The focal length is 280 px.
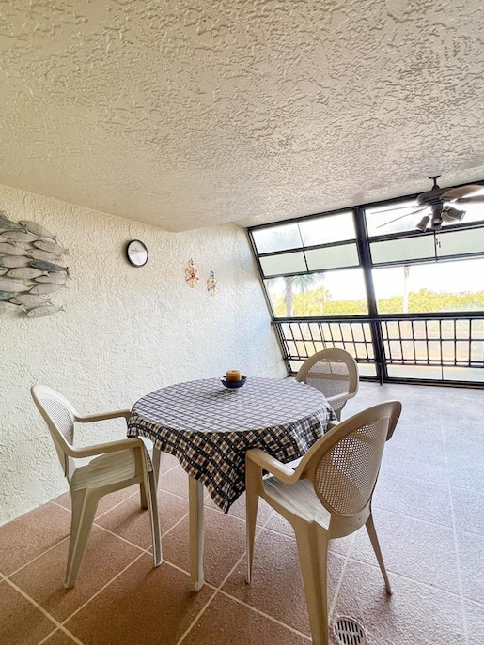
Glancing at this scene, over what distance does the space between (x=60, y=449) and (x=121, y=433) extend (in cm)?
111

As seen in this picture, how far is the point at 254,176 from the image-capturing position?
197cm

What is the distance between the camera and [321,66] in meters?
1.04

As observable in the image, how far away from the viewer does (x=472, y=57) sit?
1094 mm

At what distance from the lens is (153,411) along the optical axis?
5.05 feet

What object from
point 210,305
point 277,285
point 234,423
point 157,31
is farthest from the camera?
point 277,285

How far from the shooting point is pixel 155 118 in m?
1.23

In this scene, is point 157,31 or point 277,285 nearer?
point 157,31

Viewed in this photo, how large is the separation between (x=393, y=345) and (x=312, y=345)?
121 centimetres

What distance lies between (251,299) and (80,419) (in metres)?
2.99

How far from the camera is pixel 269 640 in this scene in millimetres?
1214

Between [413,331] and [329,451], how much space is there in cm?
375

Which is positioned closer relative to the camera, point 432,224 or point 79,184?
point 79,184

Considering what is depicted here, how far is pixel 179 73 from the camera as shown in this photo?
39.2 inches

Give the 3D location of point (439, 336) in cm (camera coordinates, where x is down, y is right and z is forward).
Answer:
(17, 275, 407)

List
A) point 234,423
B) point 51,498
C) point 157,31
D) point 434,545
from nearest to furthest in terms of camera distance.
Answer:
point 157,31, point 234,423, point 434,545, point 51,498

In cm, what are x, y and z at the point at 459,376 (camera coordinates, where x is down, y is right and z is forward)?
(72, 297, 405)

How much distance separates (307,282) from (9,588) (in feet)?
13.8

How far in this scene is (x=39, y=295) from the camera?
1.94 meters

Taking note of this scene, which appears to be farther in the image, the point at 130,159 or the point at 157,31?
the point at 130,159

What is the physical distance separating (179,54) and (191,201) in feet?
4.36

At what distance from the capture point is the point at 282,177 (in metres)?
2.08

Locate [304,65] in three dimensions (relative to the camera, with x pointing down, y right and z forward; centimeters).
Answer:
(-100, 24, 102)
